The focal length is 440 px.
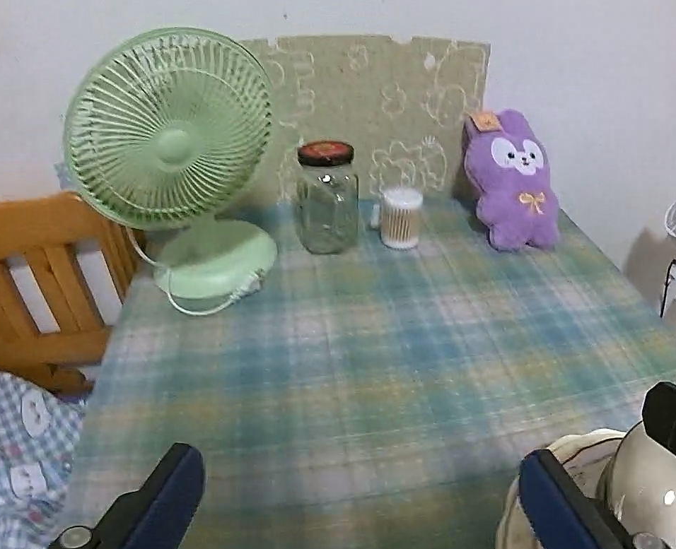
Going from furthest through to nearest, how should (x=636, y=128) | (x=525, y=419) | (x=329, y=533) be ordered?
1. (x=636, y=128)
2. (x=525, y=419)
3. (x=329, y=533)

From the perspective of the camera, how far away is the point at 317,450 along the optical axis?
346 millimetres

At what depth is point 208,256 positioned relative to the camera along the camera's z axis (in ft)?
1.835

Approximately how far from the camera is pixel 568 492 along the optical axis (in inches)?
3.16

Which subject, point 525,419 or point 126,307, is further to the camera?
point 126,307

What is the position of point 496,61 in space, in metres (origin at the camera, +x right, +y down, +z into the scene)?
(0.237, -0.338, 0.587)

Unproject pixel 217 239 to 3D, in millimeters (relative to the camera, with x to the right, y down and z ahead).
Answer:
(-161, -50, 569)

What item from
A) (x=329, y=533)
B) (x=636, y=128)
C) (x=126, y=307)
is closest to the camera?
(x=329, y=533)

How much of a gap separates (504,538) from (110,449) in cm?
34.4

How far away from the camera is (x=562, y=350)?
433 millimetres

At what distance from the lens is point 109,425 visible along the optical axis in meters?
0.364

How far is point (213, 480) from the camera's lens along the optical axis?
32.1 cm

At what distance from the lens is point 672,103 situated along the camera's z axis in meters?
0.628

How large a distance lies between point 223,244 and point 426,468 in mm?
396

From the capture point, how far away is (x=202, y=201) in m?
0.429

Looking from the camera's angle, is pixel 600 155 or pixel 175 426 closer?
pixel 175 426

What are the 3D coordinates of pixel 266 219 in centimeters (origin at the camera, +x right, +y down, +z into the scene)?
(-11.0, -8.7, 66.8)

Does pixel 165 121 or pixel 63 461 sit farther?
pixel 63 461

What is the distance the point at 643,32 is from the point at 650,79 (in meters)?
0.095

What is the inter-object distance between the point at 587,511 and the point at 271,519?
28.1cm

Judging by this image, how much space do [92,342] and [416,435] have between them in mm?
683

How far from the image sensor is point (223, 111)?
1.247 ft

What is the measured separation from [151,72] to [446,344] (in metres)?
0.400
